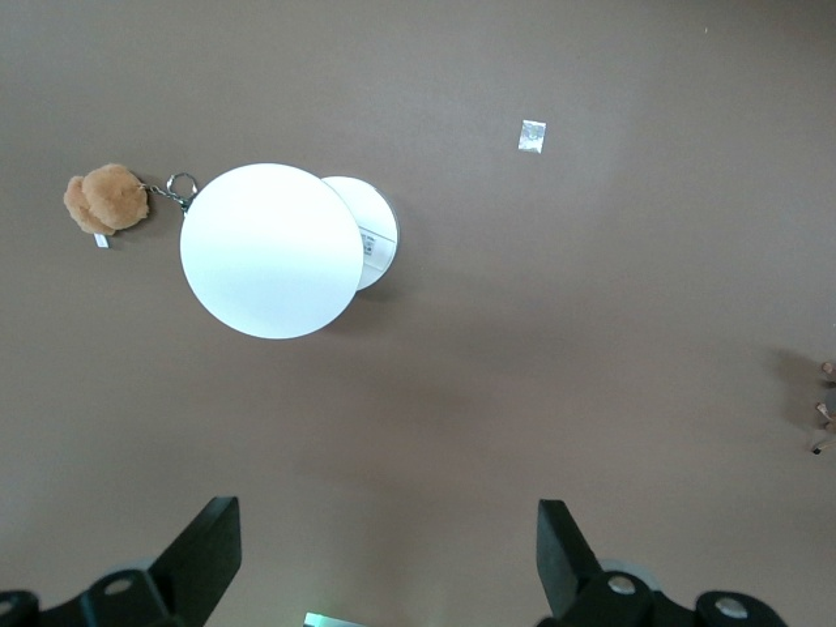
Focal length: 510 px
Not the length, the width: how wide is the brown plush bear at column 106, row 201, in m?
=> roughly 0.076 metres
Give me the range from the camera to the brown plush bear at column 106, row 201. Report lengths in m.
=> roughly 0.498 metres
